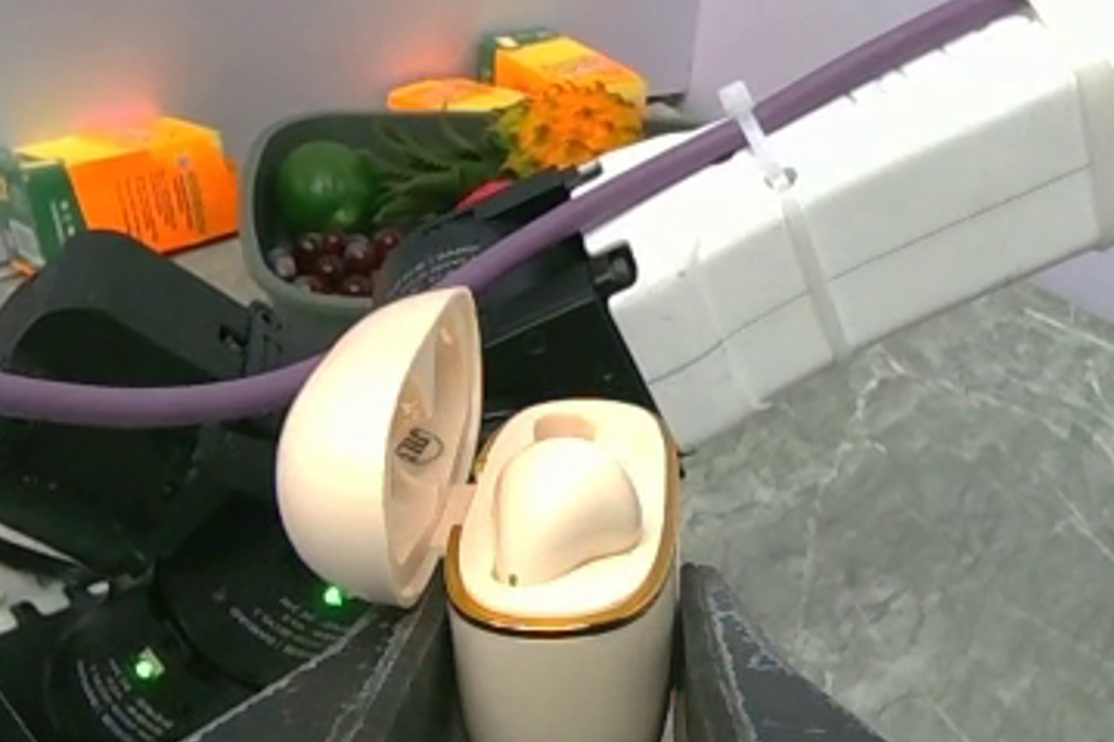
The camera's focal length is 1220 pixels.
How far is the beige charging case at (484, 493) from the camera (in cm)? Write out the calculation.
Actual size ~ 5.1 cm
Edge pixels: (348, 330), (666, 712)
Size in pixels = sqrt((666 - 348)**2 + (712 - 330)**2) = 497 px
Depth = focal length * actual size / size in pixels = 1220 * 5.1 / 497 = 12.5 cm
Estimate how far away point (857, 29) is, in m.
0.956
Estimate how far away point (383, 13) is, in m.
0.881
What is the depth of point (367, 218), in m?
0.757
